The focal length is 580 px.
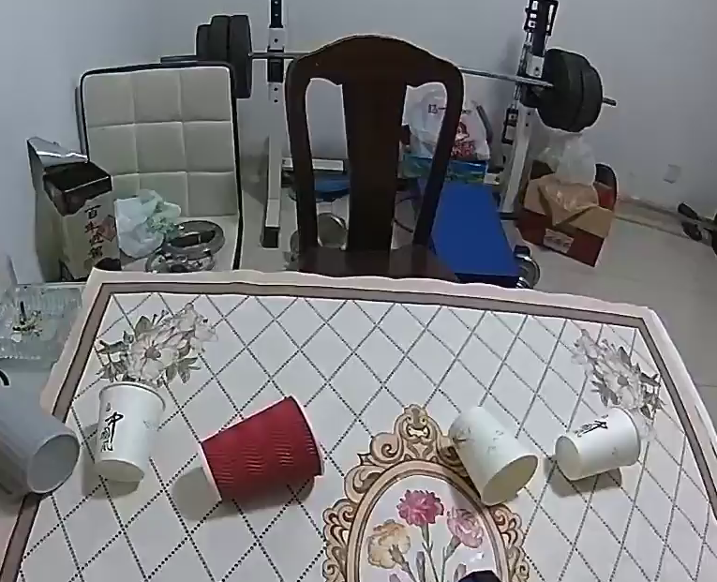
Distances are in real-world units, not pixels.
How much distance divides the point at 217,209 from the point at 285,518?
43.63 inches

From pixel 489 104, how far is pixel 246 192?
1.144 m

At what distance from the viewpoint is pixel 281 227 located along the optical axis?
7.433ft

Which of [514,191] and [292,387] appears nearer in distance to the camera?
[292,387]

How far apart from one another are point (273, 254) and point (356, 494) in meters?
1.586

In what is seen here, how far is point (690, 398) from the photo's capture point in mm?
752

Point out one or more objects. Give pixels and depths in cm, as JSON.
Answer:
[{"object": "grey ribbed cup", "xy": [26, 444], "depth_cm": 47.0}, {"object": "white paper cup", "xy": [126, 431], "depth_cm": 52.2}, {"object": "dark wooden chair", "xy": [371, 155], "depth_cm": 136.8}, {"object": "red ribbed cup", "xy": [262, 459], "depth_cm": 51.3}]

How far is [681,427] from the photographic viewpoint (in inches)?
27.83

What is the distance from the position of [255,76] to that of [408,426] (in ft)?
6.064

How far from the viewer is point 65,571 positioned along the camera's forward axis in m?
0.446

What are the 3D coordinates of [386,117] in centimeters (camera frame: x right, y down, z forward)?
(8.1, -41.1, 133.2)

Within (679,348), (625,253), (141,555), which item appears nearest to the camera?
(141,555)

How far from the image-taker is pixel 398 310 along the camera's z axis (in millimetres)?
799

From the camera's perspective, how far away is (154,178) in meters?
1.443

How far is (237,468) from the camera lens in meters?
0.507

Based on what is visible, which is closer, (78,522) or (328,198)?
(78,522)

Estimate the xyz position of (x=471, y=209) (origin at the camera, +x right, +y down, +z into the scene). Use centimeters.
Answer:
(41.2, -29.7, 203.5)

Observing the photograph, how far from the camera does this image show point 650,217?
2815 millimetres
